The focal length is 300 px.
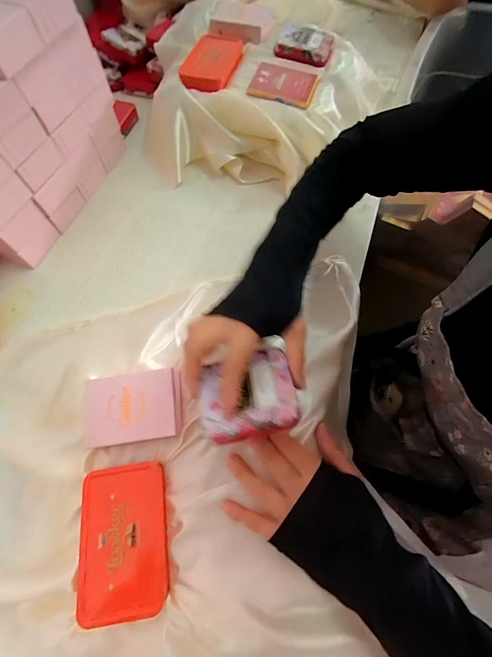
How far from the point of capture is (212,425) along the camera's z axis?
0.253 m

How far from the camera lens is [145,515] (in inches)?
10.39

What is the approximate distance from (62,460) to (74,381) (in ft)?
0.298

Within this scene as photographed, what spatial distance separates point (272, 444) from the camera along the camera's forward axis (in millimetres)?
280

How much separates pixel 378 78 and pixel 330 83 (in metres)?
0.184

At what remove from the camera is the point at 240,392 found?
255 millimetres

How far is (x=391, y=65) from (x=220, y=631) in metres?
0.904

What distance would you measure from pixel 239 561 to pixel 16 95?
1.729 ft

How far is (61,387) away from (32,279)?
0.172 m

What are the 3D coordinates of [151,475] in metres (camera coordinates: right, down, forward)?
(-0.088, 0.136, 0.277)

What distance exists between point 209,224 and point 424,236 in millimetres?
512

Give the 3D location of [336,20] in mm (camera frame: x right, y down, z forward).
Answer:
(200, -685, 664)

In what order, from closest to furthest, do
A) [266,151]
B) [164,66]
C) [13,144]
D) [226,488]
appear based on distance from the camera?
[226,488], [13,144], [266,151], [164,66]

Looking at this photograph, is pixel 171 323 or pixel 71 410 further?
pixel 171 323

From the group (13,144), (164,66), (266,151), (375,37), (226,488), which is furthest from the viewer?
(375,37)

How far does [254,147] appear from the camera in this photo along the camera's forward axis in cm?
46.6

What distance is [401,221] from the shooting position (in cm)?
68.7

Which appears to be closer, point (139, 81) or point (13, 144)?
point (13, 144)

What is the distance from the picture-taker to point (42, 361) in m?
0.361

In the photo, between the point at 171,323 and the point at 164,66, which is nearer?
the point at 171,323

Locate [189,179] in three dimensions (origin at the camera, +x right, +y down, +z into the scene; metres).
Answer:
(-0.093, -0.244, 0.489)

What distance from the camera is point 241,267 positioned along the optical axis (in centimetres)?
41.8

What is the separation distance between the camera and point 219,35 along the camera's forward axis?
48.1cm
